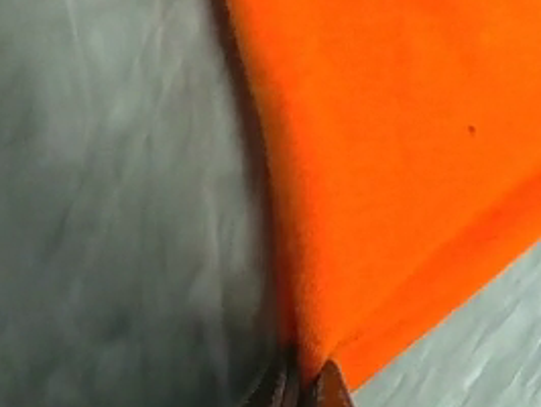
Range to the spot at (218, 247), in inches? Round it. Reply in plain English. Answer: Seen from the camera, the spot at (218, 247) lies at a depth of 5 inches.
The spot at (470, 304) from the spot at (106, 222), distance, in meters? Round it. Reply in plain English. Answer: The distance from the spot at (470, 304) to the spot at (106, 222) is 0.11 meters.
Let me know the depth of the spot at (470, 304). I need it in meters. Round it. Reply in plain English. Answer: The spot at (470, 304) has a depth from the camera of 0.19 meters.
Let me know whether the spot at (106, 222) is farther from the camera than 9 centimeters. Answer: yes
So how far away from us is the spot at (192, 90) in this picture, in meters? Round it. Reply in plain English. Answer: From the lens, the spot at (192, 90) is about 0.12 meters away.
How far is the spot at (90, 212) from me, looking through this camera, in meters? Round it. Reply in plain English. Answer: The range from the camera to the spot at (90, 212) is 0.11 meters.
